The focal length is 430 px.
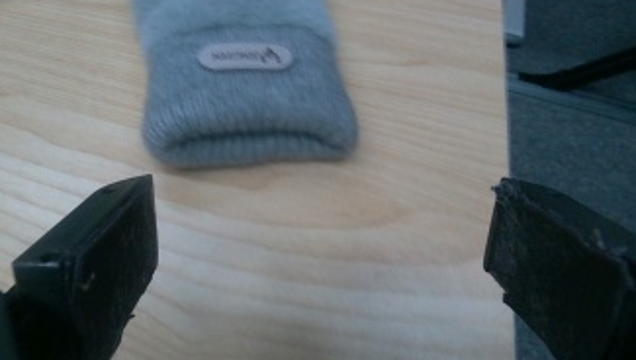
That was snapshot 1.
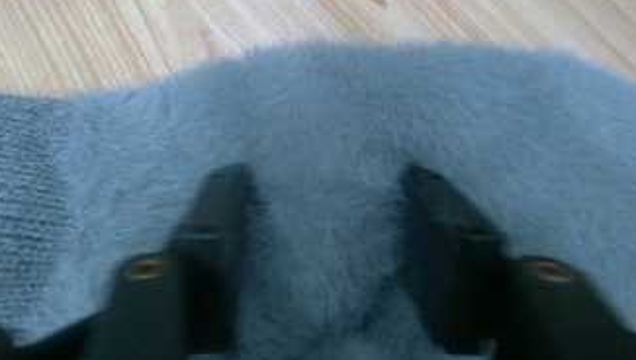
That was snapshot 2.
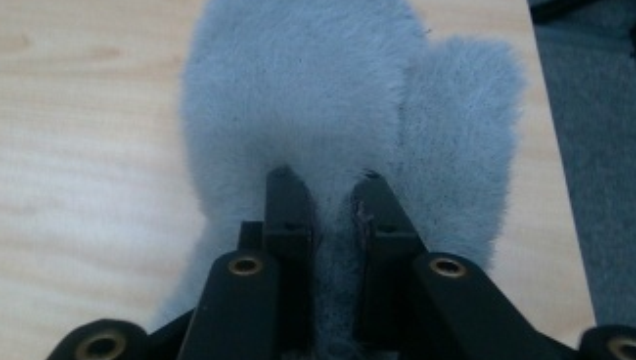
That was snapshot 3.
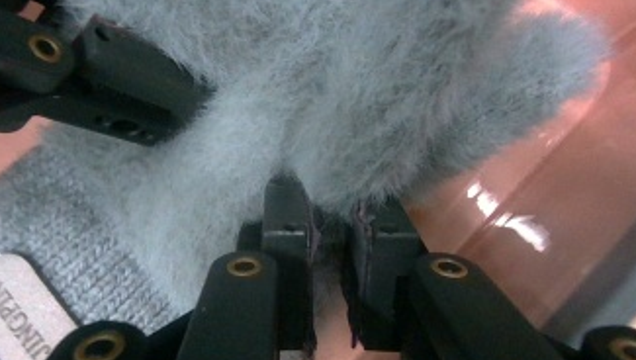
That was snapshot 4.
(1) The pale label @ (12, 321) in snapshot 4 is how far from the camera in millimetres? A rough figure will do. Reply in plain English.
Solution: Somewhere near 72 mm.
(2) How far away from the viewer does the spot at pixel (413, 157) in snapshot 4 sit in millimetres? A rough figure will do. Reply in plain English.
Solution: I'd say 87 mm.
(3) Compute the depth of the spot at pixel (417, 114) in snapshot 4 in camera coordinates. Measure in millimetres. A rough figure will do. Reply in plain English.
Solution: Depth: 86 mm.
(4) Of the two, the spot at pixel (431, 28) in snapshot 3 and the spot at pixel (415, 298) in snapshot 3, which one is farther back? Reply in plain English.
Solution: The spot at pixel (431, 28) in snapshot 3 sits farther back.
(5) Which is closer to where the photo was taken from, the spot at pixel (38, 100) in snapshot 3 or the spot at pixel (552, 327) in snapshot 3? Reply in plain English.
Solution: the spot at pixel (552, 327) in snapshot 3
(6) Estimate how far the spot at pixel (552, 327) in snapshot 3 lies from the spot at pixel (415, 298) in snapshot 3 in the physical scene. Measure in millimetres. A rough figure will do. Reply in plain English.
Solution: 130 mm or so.
